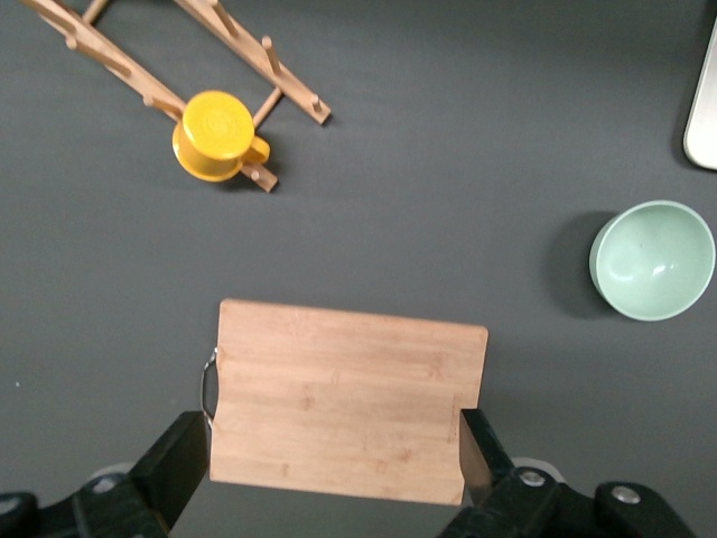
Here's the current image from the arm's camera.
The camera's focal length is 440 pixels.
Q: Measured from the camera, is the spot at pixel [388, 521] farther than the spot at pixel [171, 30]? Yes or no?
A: yes
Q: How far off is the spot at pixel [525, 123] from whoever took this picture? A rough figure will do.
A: ~51 centimetres
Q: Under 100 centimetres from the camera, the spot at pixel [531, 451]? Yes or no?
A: yes
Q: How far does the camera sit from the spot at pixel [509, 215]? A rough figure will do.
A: ~53 centimetres
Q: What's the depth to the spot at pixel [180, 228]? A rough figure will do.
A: ~53 centimetres
